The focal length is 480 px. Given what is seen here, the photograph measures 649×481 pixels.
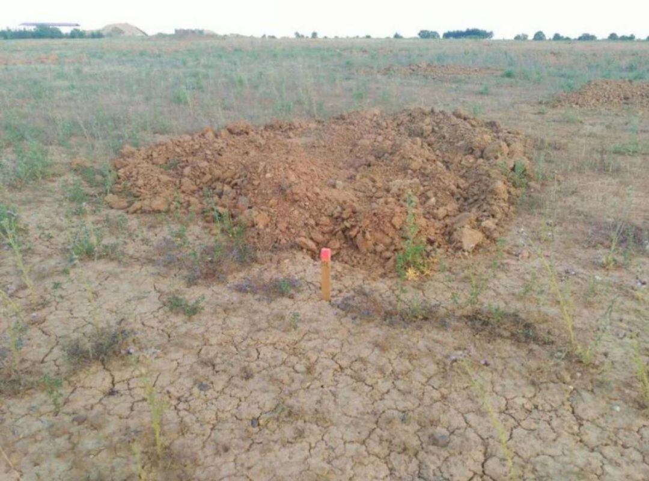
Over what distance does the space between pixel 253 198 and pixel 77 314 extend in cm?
216

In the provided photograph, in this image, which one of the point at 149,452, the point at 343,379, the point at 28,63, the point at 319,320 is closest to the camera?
the point at 149,452

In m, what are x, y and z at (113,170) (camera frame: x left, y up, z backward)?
(2.79, 0.92, -6.29)

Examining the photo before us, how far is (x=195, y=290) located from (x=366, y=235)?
168cm

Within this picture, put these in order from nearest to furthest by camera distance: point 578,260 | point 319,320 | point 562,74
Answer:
point 319,320, point 578,260, point 562,74

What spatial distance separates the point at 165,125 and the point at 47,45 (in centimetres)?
2978

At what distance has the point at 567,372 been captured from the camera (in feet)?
10.4

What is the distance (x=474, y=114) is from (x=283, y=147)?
13.2ft

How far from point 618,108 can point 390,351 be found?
9.43 metres

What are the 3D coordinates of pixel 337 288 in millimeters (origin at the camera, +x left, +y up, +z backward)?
(-113, -419, -4172)

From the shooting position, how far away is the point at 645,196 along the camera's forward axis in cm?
566

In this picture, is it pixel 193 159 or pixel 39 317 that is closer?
pixel 39 317

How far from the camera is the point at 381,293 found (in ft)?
13.4

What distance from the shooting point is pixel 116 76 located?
14711 millimetres

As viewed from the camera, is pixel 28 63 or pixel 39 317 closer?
pixel 39 317

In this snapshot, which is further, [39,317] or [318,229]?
[318,229]

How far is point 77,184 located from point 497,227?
521cm

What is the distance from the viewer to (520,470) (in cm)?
254

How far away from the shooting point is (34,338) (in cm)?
357

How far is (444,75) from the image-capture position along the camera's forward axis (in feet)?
51.1

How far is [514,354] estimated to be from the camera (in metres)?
3.34

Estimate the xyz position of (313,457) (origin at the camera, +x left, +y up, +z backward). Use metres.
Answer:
(0.06, -1.20, -2.64)

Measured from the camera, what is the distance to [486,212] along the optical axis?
514 cm
